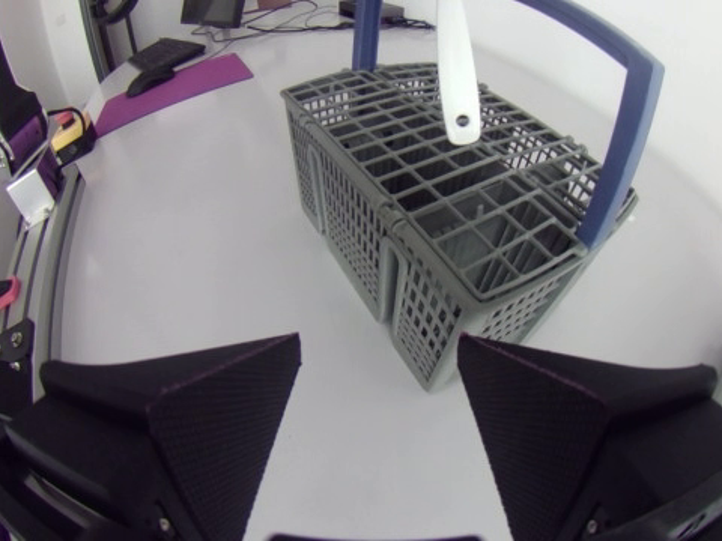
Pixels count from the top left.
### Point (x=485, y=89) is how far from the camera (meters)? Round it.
About 0.23 m.

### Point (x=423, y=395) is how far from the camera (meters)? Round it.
About 0.21 m.

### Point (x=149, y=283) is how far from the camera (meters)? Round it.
About 0.27 m.

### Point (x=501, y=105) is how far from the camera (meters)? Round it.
About 0.21 m.

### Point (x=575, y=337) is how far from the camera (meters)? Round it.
About 0.23 m.

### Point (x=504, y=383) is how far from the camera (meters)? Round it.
About 0.08 m.

